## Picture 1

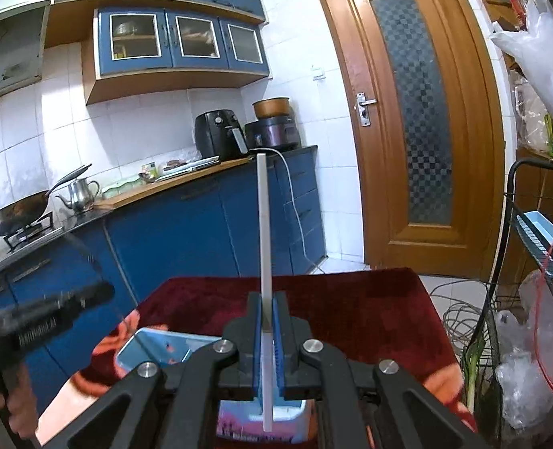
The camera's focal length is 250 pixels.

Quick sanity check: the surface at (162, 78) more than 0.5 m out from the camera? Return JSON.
{"result": true}

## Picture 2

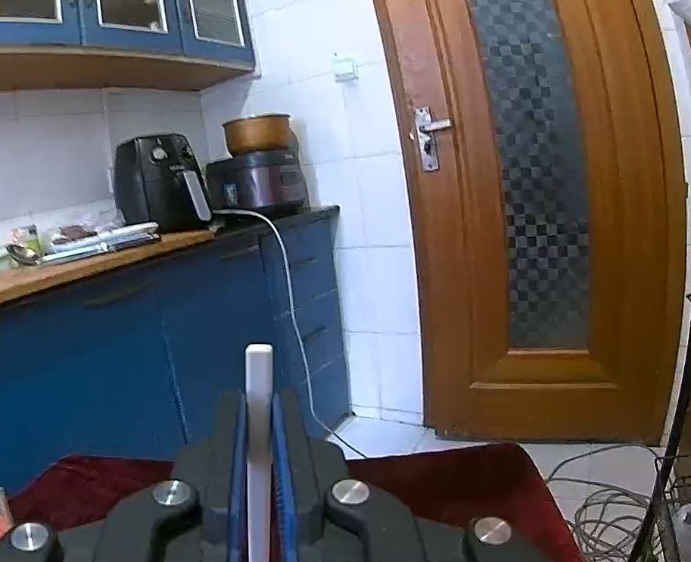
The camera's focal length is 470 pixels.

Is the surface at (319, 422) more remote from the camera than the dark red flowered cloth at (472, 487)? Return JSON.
{"result": true}

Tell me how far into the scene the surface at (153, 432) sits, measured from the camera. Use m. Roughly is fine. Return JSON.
{"result_m": 0.90}

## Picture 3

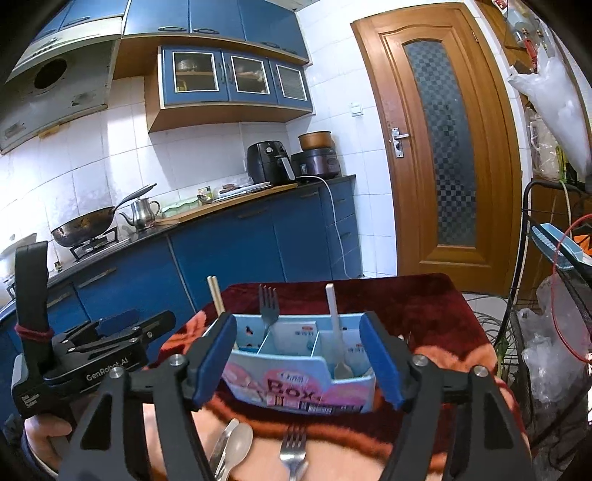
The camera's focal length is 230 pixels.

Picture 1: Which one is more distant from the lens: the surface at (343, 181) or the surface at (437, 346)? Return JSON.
{"result": "surface at (343, 181)"}

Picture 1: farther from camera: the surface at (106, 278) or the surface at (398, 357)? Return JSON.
{"result": "surface at (106, 278)"}

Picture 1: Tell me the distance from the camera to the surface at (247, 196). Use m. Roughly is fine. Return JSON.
{"result_m": 1.10}

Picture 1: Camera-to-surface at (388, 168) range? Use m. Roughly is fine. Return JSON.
{"result_m": 1.18}

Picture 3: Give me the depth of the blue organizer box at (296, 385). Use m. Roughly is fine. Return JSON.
{"result_m": 0.20}

